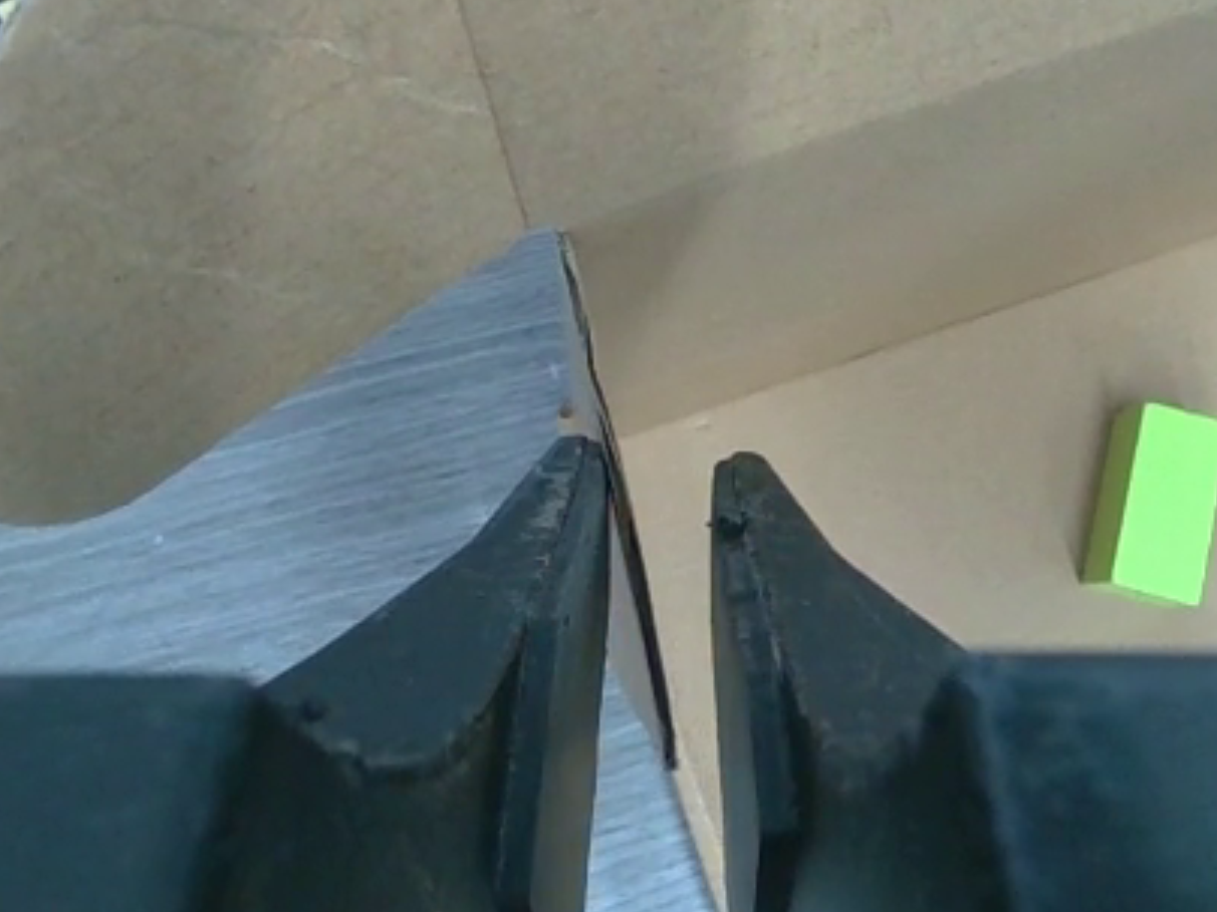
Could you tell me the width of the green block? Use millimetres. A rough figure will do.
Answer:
31
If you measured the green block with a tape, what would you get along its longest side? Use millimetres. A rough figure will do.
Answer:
51
